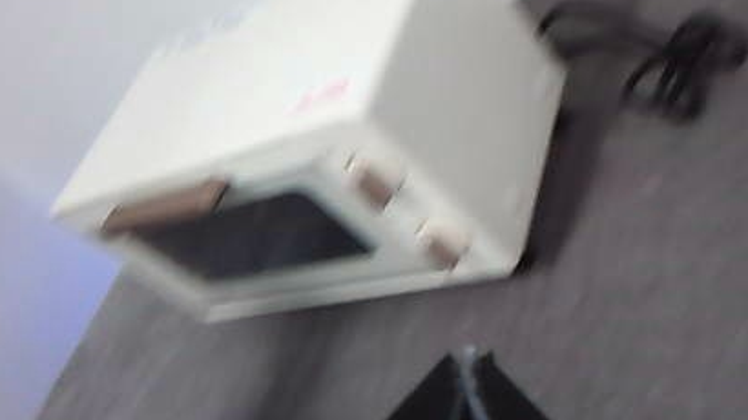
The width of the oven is 27 cm.
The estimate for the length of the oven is 40 cm.
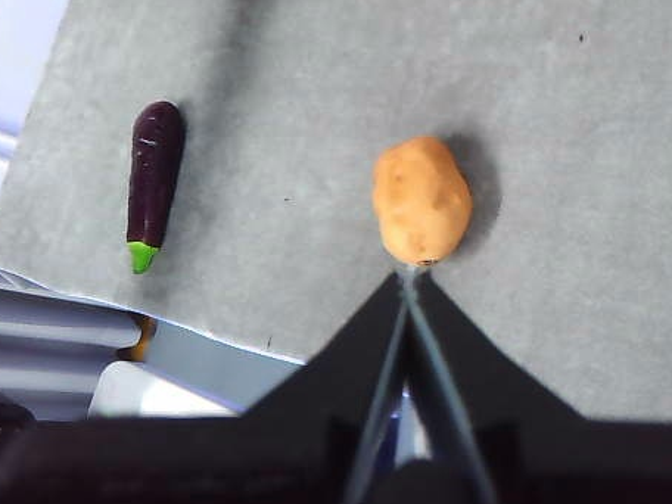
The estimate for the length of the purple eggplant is 16 cm.
